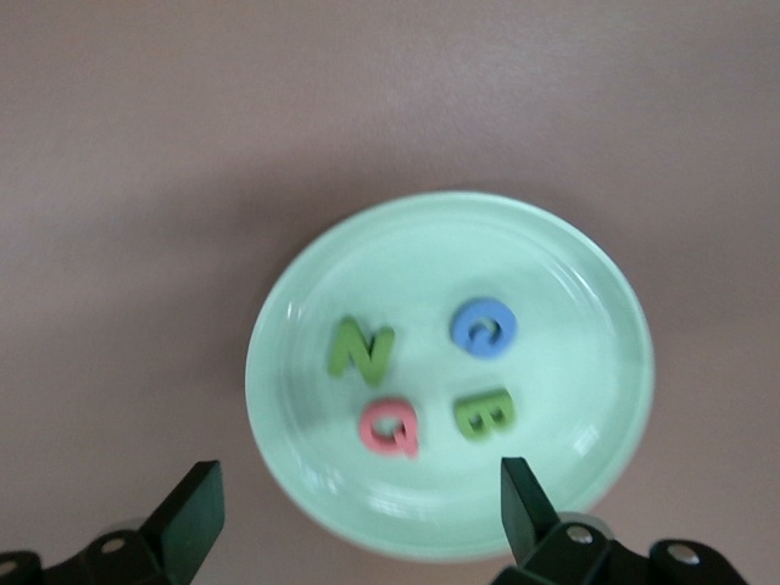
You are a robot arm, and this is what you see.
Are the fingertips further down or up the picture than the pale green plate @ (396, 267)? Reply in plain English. In the picture, the fingertips appear further down.
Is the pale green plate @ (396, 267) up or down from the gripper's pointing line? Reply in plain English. Go up.
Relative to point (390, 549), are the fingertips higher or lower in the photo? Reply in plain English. In the photo, the fingertips appear higher than point (390, 549).
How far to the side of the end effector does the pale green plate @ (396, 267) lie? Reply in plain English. Roughly 1.3 centimeters to the right.
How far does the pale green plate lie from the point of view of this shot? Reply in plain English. Approximately 23.4 centimeters.
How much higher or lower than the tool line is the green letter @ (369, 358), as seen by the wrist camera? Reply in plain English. Moving 1.7 centimeters up aligns it.
